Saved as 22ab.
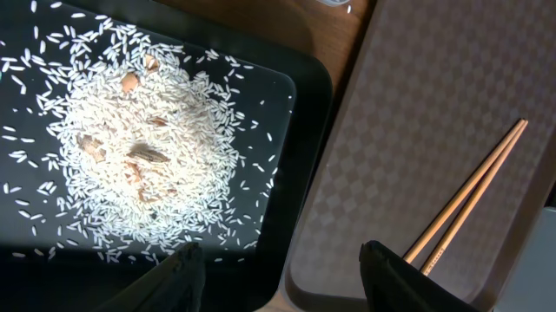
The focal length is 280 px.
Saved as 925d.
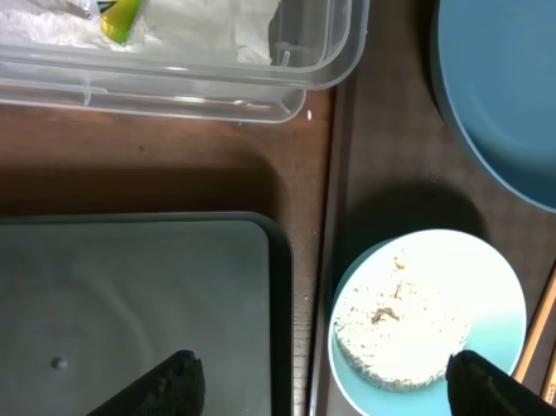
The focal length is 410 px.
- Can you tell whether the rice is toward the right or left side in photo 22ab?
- Left
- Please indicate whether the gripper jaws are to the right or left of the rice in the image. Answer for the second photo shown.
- Left
